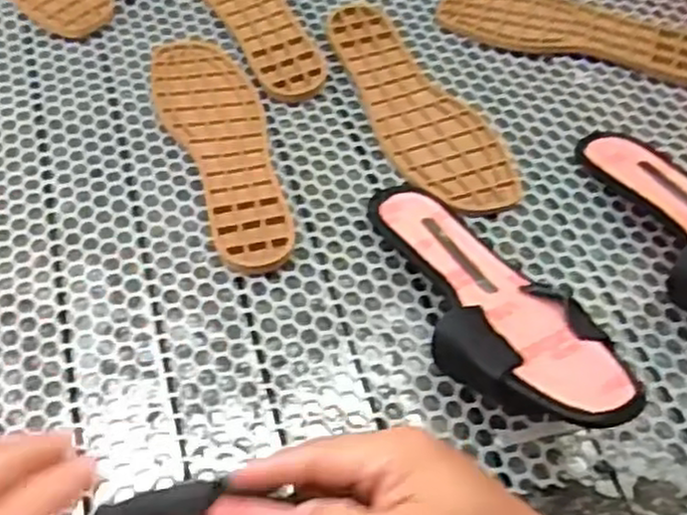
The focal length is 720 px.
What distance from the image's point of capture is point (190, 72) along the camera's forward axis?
2.131ft

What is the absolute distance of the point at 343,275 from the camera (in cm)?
55.0

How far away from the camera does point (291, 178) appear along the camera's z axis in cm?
60.3

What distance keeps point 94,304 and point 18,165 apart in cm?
15.5

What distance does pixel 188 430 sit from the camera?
46.5 cm

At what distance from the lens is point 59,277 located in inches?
20.25

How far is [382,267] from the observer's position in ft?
1.83

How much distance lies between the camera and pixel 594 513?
47.1 centimetres

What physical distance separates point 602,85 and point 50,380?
21.48 inches

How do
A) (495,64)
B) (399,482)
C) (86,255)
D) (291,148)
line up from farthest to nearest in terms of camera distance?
(495,64) → (291,148) → (86,255) → (399,482)

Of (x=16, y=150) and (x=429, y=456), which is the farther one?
(x=16, y=150)

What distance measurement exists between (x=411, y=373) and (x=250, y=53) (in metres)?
0.34

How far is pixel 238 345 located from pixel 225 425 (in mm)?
59

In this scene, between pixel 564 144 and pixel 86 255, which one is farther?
pixel 564 144

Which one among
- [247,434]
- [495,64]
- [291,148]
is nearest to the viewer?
[247,434]

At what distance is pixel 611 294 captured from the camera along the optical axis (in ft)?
1.87

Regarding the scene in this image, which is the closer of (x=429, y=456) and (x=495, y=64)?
(x=429, y=456)

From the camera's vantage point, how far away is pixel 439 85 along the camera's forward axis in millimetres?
674

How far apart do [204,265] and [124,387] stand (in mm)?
112

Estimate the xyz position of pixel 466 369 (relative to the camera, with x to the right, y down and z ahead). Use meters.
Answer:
(0.072, 0.069, 0.457)

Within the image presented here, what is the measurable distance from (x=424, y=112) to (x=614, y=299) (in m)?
0.22

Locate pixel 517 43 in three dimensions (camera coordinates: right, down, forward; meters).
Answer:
(0.156, -0.198, 0.712)

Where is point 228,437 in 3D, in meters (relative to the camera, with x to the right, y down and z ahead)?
(-0.078, 0.119, 0.467)
